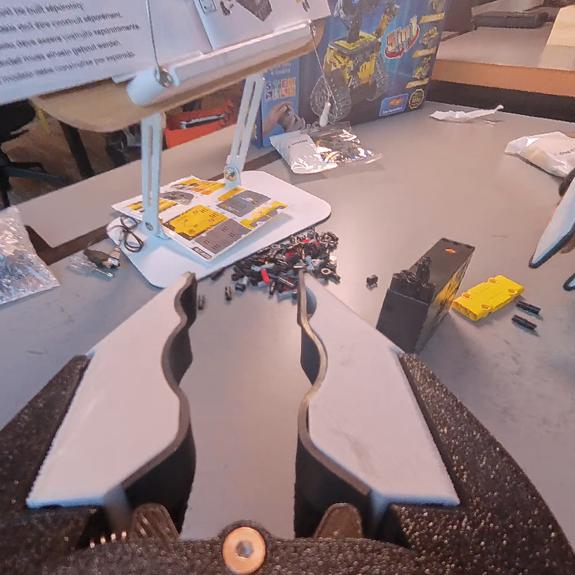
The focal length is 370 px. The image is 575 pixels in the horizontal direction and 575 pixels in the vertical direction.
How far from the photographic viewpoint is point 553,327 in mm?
296

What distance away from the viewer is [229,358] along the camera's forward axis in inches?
10.70

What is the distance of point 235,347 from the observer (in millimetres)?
280

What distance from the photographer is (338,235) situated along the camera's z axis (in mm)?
401

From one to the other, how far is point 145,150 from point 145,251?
10.4 centimetres

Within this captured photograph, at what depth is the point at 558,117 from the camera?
2.150 feet

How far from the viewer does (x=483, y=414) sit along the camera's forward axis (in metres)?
0.238

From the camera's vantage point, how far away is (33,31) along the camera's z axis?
0.646ft

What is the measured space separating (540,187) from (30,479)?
549mm

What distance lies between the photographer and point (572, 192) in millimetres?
273

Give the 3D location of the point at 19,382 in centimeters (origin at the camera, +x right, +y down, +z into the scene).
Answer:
(-20.4, 7.2, 25.3)

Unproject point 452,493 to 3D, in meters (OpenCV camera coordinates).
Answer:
(0.028, 0.036, 0.064)

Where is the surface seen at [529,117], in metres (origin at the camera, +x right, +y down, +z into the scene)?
(0.370, -0.260, 0.647)

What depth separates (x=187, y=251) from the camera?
0.377 metres

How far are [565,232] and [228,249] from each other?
0.874 feet
